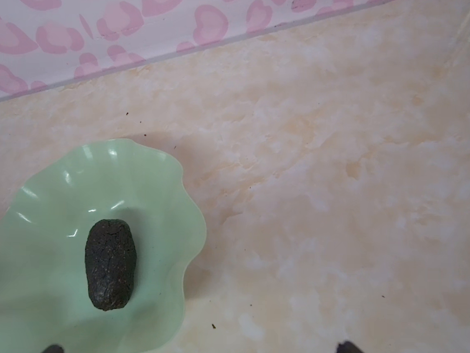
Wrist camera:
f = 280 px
- If a pan meant to centre the dark avocado went the wrong way, which edge of the view would the dark avocado drift toward, right or left?
- Left.
- Would nudging the camera rightward bring the pale green fruit bowl @ (x=114, y=179) closer to the middle of the view?
- No.
